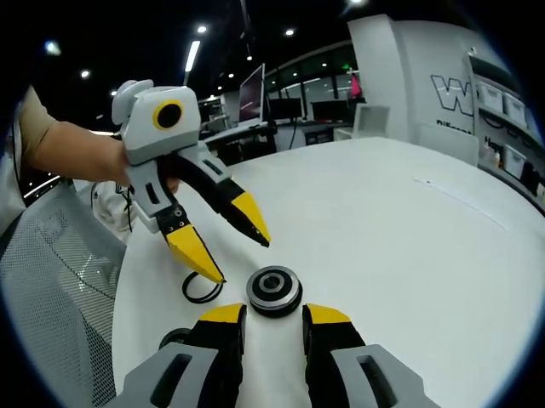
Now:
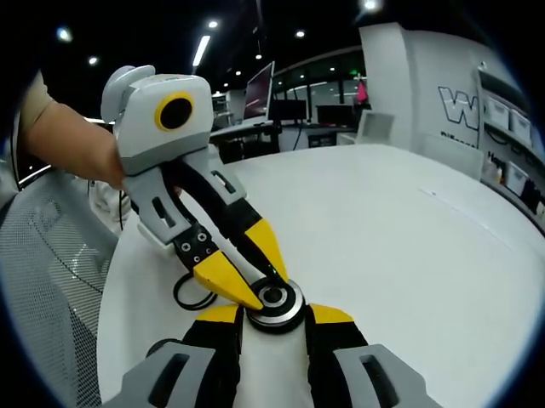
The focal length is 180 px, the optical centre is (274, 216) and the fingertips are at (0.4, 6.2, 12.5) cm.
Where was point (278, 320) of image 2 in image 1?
[276, 303]
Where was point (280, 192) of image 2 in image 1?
[277, 190]
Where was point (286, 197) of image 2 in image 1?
[283, 195]
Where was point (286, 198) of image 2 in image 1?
[283, 195]
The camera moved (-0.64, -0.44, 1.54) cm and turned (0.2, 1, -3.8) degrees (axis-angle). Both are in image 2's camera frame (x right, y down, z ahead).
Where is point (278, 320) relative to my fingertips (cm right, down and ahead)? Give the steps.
Match in image 1: (276, 303)
Lens distortion: too large to triangulate
Depth: about 10.2 cm
Right of the camera: about 0.2 cm
Down from the camera: about 6.7 cm
Offset = (right, down, depth) - fingertips = (0.2, 6.7, 10.2) - (0.4, 6.2, 12.5) = (-0.2, 0.5, -2.3) cm
Between the fingers? yes
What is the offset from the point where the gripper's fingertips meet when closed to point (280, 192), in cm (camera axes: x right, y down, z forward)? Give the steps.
Match in image 1: (277, 190)
Lens distortion: small
With the camera's turn undone = (277, 190) rotated by (-0.2, -1, 3.8) degrees = (276, 191)
Disparity in x = 276 - 280 = -4 px, too small to triangulate
Depth: about 31.5 cm
Right of the camera = (x - centre x) * depth / focal length = (280 - 274) * 31.5 / 180 = 1.1 cm
Down from the camera = (y - centre y) * depth / focal length = (192 - 216) * 31.5 / 180 = -4.2 cm
Offset = (right, down, depth) - fingertips = (1.1, -4.2, 31.5) - (0.4, 6.2, 12.5) = (0.7, -10.4, 19.0) cm
Between the fingers? no
